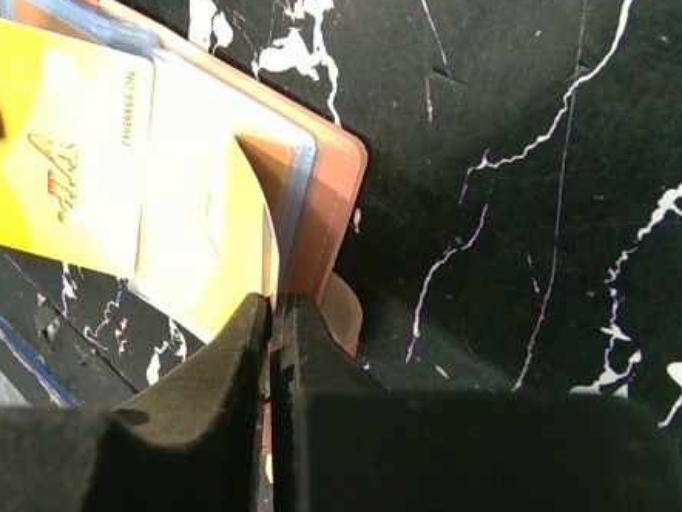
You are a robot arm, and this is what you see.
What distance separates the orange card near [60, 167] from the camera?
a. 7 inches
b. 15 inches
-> a
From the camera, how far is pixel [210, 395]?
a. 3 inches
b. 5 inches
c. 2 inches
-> a
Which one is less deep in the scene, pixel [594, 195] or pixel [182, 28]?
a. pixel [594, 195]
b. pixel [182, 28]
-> a
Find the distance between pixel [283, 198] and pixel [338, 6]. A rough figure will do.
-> 2 inches
